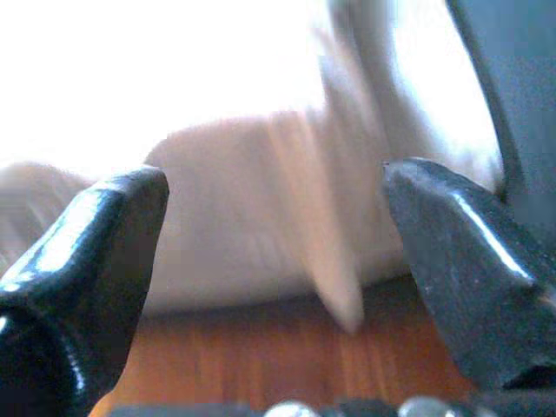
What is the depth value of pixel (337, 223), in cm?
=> It's 28.8 cm away.
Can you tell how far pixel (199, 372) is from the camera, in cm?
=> It's roughly 57.9 cm from the lens.
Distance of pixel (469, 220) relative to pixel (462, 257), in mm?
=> Approximately 8 mm.
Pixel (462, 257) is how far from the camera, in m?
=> It's roughly 0.066 m from the lens.
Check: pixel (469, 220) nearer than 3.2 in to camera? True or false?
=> true
